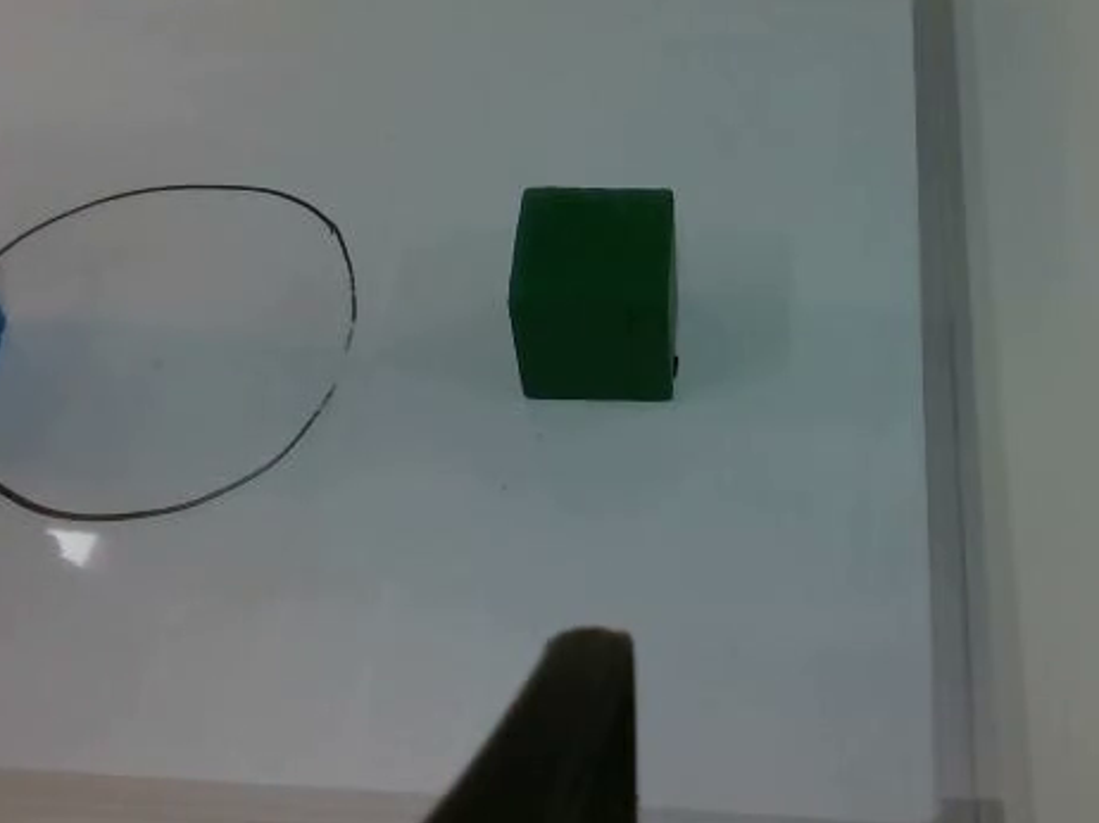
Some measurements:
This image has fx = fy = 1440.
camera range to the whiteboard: 42.1 cm.
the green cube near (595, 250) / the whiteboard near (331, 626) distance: 13.4 cm.
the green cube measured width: 4.9 cm.
